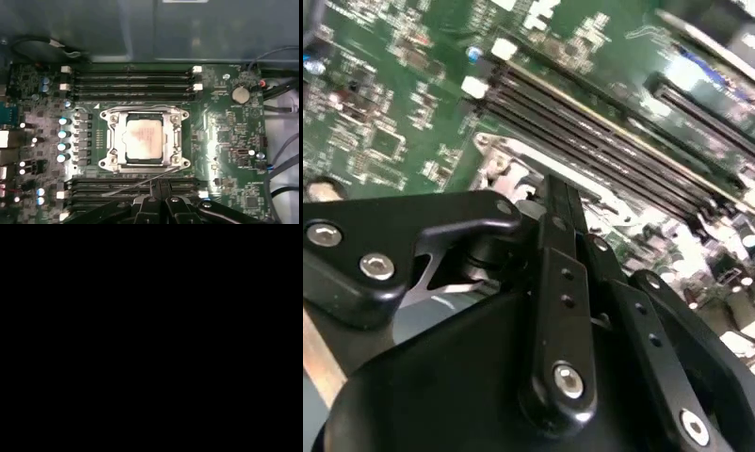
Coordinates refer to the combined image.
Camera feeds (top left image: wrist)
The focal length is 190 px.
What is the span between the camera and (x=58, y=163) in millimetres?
209

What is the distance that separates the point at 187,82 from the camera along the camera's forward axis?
216 millimetres

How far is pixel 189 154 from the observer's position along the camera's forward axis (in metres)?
0.212

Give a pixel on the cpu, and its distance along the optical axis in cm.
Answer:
[145, 139], 20.6 cm

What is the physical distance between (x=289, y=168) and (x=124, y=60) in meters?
0.241

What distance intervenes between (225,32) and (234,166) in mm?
145

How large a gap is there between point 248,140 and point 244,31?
122 mm

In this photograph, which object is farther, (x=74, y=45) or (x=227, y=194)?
(x=227, y=194)

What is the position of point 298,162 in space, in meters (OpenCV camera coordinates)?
(0.137, 0.044, 0.167)

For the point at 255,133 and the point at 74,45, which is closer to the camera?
the point at 74,45

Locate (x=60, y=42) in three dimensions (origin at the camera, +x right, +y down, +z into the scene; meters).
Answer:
(-0.086, -0.070, 0.180)

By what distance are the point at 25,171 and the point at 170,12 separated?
210 millimetres

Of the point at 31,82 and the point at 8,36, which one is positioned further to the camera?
the point at 31,82

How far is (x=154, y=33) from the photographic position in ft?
0.535

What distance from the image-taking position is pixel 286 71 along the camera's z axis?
0.241m

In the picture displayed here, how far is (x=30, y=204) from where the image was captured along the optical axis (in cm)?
20.3

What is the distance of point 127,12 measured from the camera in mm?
136

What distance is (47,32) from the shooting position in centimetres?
16.4
